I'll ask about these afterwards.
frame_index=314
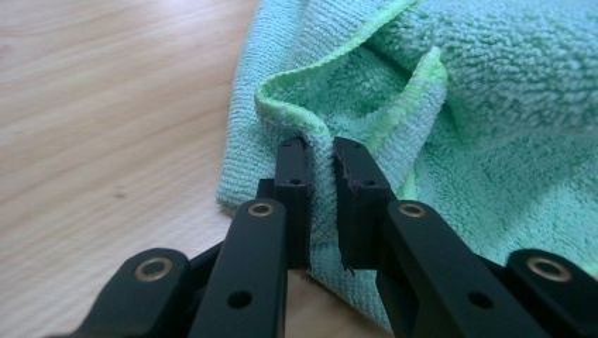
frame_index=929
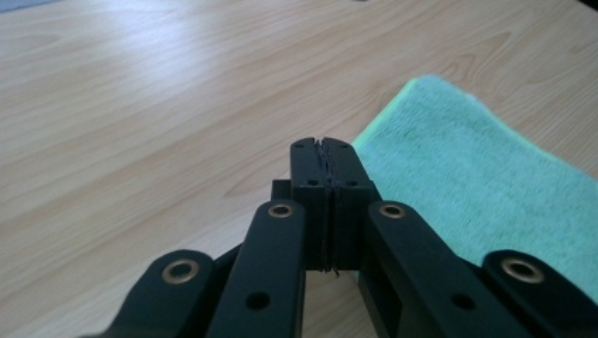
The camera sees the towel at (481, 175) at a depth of 20.3 centimeters.
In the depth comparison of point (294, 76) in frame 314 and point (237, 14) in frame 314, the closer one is point (294, 76) in frame 314.
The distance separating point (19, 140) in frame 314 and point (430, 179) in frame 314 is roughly 15.9 centimeters.
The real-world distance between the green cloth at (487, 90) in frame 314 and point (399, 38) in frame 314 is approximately 3.4 centimeters.
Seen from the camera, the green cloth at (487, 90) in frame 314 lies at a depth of 9.6 centimeters.
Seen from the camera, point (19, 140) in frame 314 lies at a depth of 12.0 centimeters.
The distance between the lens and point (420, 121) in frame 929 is 21.5 centimeters.
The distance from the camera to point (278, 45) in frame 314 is 13.5 centimeters.
